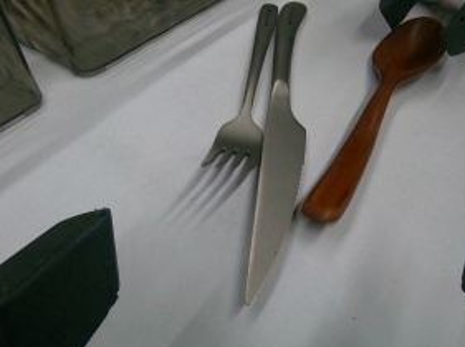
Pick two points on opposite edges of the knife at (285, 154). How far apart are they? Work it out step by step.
Actual size ≈ 2.0 cm
Opposite edges: (263, 152), (304, 157)
Apparent size = sqrt((304 - 263)^2 + (157 - 152)^2) = 41 px
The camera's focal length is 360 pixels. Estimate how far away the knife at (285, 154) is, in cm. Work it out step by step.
Depth = focal length * actual size / apparent size = 360 * 2.0 / 41 = 17.6 cm
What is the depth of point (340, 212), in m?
0.153
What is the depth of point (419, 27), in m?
0.223
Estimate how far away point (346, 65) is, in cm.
23.0
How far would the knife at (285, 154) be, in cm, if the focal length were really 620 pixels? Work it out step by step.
Depth = focal length * actual size / apparent size = 620 * 2.0 / 41 = 30.2 cm
